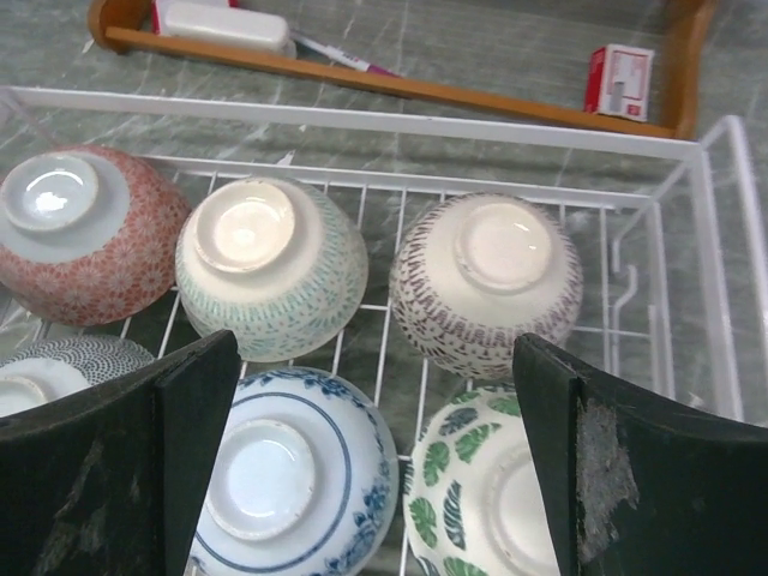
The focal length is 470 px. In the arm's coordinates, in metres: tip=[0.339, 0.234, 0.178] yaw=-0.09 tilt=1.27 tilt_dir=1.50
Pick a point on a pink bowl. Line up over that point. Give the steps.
Pink bowl: at (91, 221)
Spot straight below the gripper: (399, 408)
Gap right in the image ≈ -0.161 m
Gap up in the image ≈ 0.083 m
Image right, in the arm's axes = (cos(yaw), sin(yaw)) = (cos(-0.09), sin(-0.09)) = (0.996, -0.090)
Image up, in the arm's axes = (-sin(yaw), cos(yaw)) = (0.090, 0.996)
Move = gap right * image right + gap up * image up = -0.161 * (0.996, -0.090) + 0.083 * (0.090, 0.996) = (-0.153, 0.097) m
Goal = tip + move = (0.339, 0.234) + (-0.153, 0.097) = (0.186, 0.331) m
Distance to move = sqrt((-0.153)^2 + 0.097^2) = 0.181 m
Lined up before the move (within 0.02 m)? 0.181 >= 0.02, so no
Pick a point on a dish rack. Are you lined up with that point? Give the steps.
Dish rack: at (670, 246)
Spot straight below the gripper: (399, 408)
Gap right in the image ≈ 0.200 m
Gap up in the image ≈ 0.116 m
Image right, in the arm's axes = (cos(yaw), sin(yaw)) = (cos(-0.09), sin(-0.09)) = (0.996, -0.090)
Image up, in the arm's axes = (-sin(yaw), cos(yaw)) = (0.090, 0.996)
Move = gap right * image right + gap up * image up = 0.200 * (0.996, -0.090) + 0.116 * (0.090, 0.996) = (0.210, 0.098) m
Goal = tip + move = (0.339, 0.234) + (0.210, 0.098) = (0.549, 0.332) m
Distance to move = sqrt(0.210^2 + 0.098^2) = 0.232 m
Lined up (within 0.02 m)? 0.232 >= 0.02, so no
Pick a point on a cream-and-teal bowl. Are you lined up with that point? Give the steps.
Cream-and-teal bowl: at (273, 261)
Spot straight below the gripper: (399, 408)
Gap right in the image ≈ -0.059 m
Gap up in the image ≈ 0.057 m
Image right, in the arm's axes = (cos(yaw), sin(yaw)) = (cos(-0.09), sin(-0.09)) = (0.996, -0.090)
Image up, in the arm's axes = (-sin(yaw), cos(yaw)) = (0.090, 0.996)
Move = gap right * image right + gap up * image up = -0.059 * (0.996, -0.090) + 0.057 * (0.090, 0.996) = (-0.054, 0.062) m
Goal = tip + move = (0.339, 0.234) + (-0.054, 0.062) = (0.285, 0.296) m
Distance to move = sqrt((-0.054)^2 + 0.062^2) = 0.082 m
Lined up (within 0.02 m)? 0.082 >= 0.02, so no
